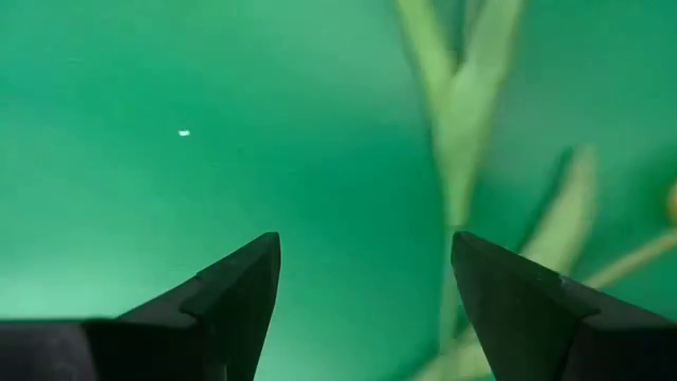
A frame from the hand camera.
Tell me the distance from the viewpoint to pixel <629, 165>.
5.4 inches
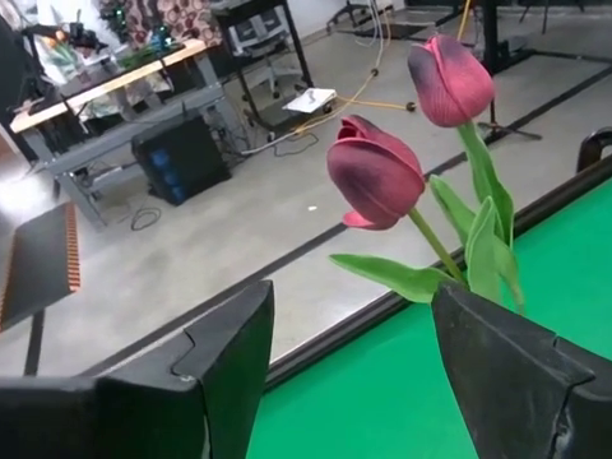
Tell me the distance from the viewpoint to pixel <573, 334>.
15.5 inches
